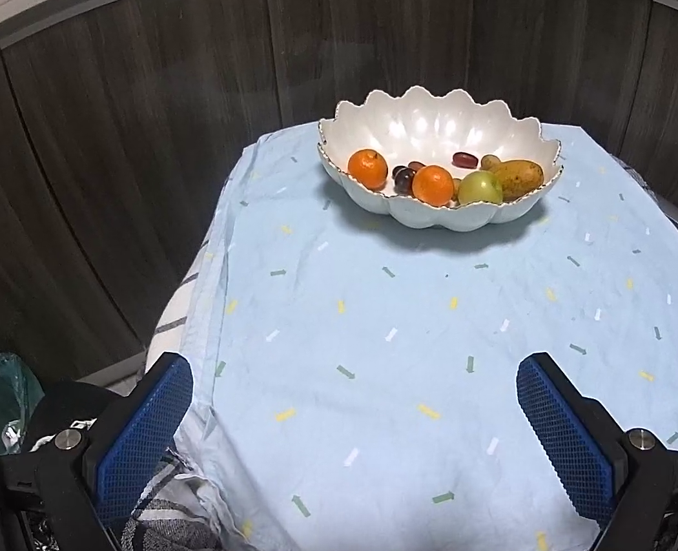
<question>Which sits closer to the camera, pixel <421, 114> or the yellowish mango located at <518, 177>, in this frame? Reply in plain English.</question>
<answer>For pixel <421, 114> versus the yellowish mango located at <518, 177>, closer to the camera is the yellowish mango located at <518, 177>.</answer>
<question>If you stretched a string from the green apple located at <479, 188> straight to the light blue cloth located at <424, 321>, how long would it be? Reply in plain English.</question>
<answer>Between the green apple located at <479, 188> and the light blue cloth located at <424, 321>, the distance is 0.149 m.</answer>
<question>The white scalloped bowl located at <411, 134> vs the light blue cloth located at <424, 321>: how much deeper into the scene is the first? Reply in plain English.</question>
<answer>Along the viewing axis, the white scalloped bowl located at <411, 134> lies beyond the light blue cloth located at <424, 321> by 0.189 m.</answer>
<question>Guess how far pixel <123, 183> is from the lens. Reply in plain English.</question>
<answer>The depth of pixel <123, 183> is 0.535 m.</answer>
<question>What's the range from the camera to pixel <292, 466>? Reply in plain English.</question>
<answer>The camera sees pixel <292, 466> at a depth of 0.236 m.</answer>
<question>distance from camera to the green apple located at <479, 188>? Reply in plain English.</question>
<answer>The camera is separated from the green apple located at <479, 188> by 0.368 m.</answer>
